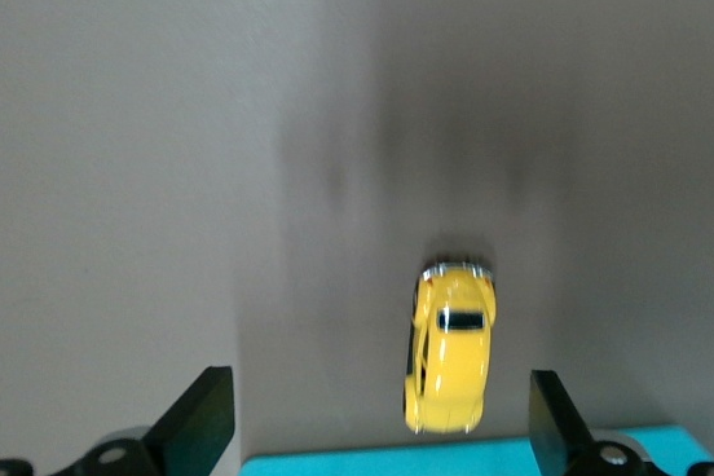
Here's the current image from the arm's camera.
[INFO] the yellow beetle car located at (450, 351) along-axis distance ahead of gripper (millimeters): 101
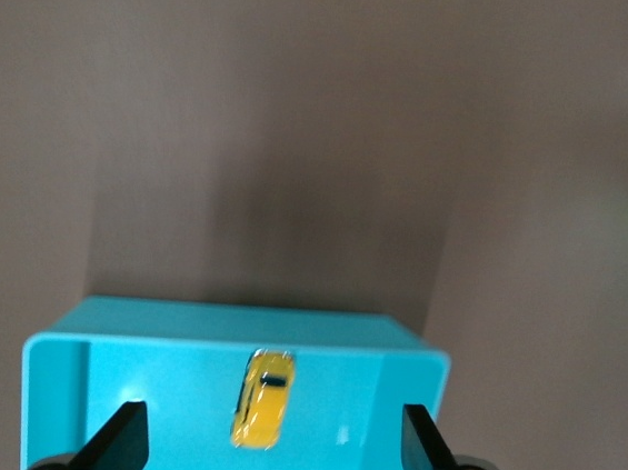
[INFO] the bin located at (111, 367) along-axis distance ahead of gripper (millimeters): 228
